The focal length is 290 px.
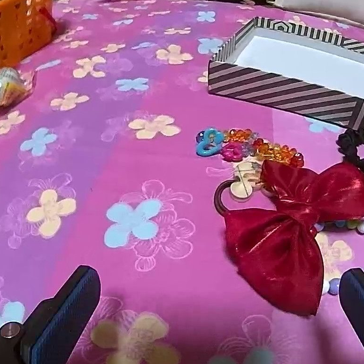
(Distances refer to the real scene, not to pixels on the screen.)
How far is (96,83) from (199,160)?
18.3cm

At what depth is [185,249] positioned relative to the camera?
0.546ft

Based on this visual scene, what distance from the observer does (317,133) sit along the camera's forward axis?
24.2 centimetres

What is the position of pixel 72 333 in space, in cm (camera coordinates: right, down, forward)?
(-3.9, 5.1, 8.4)

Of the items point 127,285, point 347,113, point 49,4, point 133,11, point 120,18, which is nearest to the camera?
point 127,285

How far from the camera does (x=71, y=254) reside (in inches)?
6.51

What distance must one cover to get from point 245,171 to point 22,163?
187mm

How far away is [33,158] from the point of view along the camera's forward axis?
23.1 cm

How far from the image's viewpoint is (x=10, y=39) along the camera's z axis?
36.8 centimetres

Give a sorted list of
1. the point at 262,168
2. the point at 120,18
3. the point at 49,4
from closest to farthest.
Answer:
the point at 262,168 → the point at 49,4 → the point at 120,18

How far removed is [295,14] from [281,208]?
642 millimetres

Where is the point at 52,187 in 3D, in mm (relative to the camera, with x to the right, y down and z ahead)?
(-99, 4, 205)

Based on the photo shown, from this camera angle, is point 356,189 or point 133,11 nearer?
point 356,189

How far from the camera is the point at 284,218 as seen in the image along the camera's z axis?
15.5 cm

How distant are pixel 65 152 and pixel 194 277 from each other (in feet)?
0.506

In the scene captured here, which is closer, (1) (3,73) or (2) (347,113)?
(2) (347,113)

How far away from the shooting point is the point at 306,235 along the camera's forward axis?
0.147 m

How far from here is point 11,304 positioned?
0.141 m

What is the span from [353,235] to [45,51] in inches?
20.14

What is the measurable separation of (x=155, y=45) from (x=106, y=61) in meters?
0.083

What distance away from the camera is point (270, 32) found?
40.9 cm

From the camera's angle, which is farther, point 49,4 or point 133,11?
point 133,11

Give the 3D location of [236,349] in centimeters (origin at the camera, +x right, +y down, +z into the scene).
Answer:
(2.5, 8.2, 12.3)
